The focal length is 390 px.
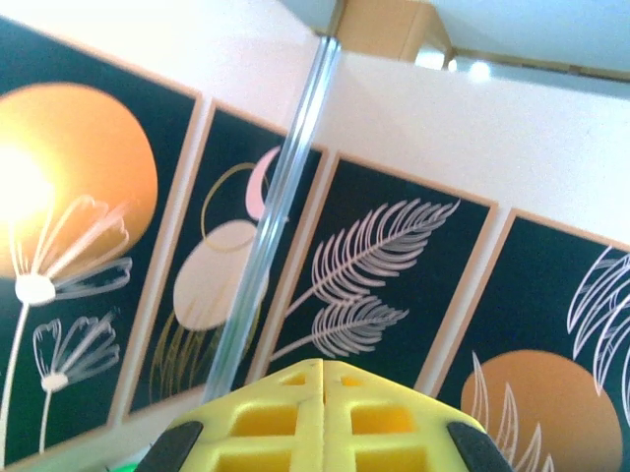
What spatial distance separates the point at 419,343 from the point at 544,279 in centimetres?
24.0

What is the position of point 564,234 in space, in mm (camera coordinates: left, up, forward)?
(-395, 6, 606)

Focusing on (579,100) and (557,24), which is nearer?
(579,100)

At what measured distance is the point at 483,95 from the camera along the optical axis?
66.5 centimetres

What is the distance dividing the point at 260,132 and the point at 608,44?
7.689ft

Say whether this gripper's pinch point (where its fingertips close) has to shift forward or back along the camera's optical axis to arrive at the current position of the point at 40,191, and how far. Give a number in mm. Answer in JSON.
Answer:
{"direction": "forward", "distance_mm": 380}

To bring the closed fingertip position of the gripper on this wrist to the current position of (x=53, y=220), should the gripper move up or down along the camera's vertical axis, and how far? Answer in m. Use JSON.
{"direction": "up", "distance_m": 0.057}

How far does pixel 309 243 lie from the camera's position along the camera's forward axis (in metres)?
0.84

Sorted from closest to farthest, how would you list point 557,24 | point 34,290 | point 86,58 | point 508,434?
point 86,58, point 34,290, point 508,434, point 557,24

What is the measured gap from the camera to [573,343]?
23.67 inches

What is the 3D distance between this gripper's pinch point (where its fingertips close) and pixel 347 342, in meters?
0.73

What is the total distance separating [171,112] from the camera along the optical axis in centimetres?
58.0

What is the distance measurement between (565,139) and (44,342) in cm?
84.0

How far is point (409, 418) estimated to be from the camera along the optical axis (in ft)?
0.22

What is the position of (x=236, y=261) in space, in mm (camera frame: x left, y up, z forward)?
(167, -50, 850)

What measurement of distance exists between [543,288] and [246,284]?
589 mm

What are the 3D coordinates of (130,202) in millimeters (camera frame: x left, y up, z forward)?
(275, 54, 582)

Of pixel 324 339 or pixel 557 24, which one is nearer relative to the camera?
pixel 324 339

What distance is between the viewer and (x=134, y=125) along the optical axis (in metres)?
0.54

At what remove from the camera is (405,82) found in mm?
735

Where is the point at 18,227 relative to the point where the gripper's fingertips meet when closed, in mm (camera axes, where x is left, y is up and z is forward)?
(360, 47, 374)

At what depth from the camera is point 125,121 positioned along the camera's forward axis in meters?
0.53

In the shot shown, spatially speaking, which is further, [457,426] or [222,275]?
[222,275]

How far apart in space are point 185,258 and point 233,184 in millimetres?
166

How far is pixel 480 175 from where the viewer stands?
2.191 feet

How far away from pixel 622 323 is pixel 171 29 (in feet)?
2.54

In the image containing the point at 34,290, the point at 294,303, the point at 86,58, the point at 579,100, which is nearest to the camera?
the point at 86,58
